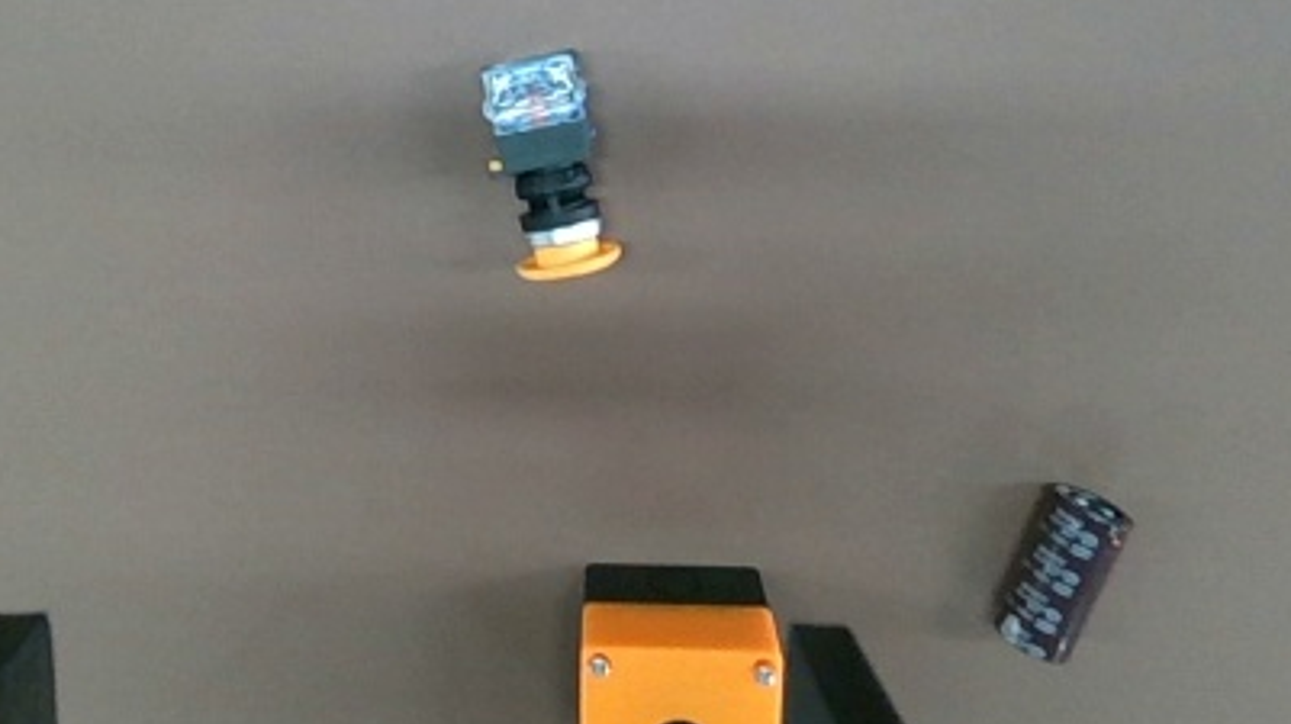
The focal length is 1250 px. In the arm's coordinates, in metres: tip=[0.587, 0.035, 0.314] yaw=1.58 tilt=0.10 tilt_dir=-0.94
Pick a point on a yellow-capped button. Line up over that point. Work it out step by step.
Yellow-capped button: pixel (548, 181)
Spot straight below the gripper: (540, 227)
Error right in the picture ~ 0.003 m
Error up in the picture ~ 0.016 m
Picture right, in the arm's axes = (cos(yaw), sin(yaw)) = (cos(1.58), sin(1.58)) = (-0.009, 1.000)
Picture up, in the arm's axes = (-sin(yaw), cos(yaw)) = (-1.000, -0.009)
Move = error right * picture right + error up * picture up = 0.003 * (-0.009, 1.000) + 0.016 * (-1.000, -0.009) = (-0.016, 0.003) m
Goal = tip + move = (0.587, 0.035) + (-0.016, 0.003) = (0.571, 0.038) m
Length of the move = sqrt((-0.016)**2 + 0.003**2) = 0.016 m
Lined up before moving (within 0.02 m)? 0.016 < 0.02, so yes
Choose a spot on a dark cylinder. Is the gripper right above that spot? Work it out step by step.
Dark cylinder: pixel (1064, 571)
Spot straight below the gripper: (540, 227)
Error right in the picture ~ 0.195 m
Error up in the picture ~ -0.134 m
Picture right, in the arm's axes = (cos(yaw), sin(yaw)) = (cos(1.58), sin(1.58)) = (-0.009, 1.000)
Picture up, in the arm's axes = (-sin(yaw), cos(yaw)) = (-1.000, -0.009)
Move = error right * picture right + error up * picture up = 0.195 * (-0.009, 1.000) + (-0.134) * (-1.000, -0.009) = (0.132, 0.196) m
Goal = tip + move = (0.587, 0.035) + (0.132, 0.196) = (0.719, 0.231) m
Length of the move = sqrt(0.132**2 + 0.196**2) = 0.236 m
Lined up (within 0.02 m)? 0.236 >= 0.02, so no
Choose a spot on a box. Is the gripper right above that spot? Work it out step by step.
Box: pixel (680, 722)
Spot straight below the gripper: (540, 227)
Error right in the picture ~ 0.050 m
Error up in the picture ~ -0.182 m
Picture right, in the arm's axes = (cos(yaw), sin(yaw)) = (cos(1.58), sin(1.58)) = (-0.009, 1.000)
Picture up, in the arm's axes = (-sin(yaw), cos(yaw)) = (-1.000, -0.009)
Move = error right * picture right + error up * picture up = 0.050 * (-0.009, 1.000) + (-0.182) * (-1.000, -0.009) = (0.182, 0.052) m
Goal = tip + move = (0.587, 0.035) + (0.182, 0.052) = (0.769, 0.087) m
Length of the move = sqrt(0.182**2 + 0.052**2) = 0.189 m
Lined up (within 0.02 m)? 0.189 >= 0.02, so no
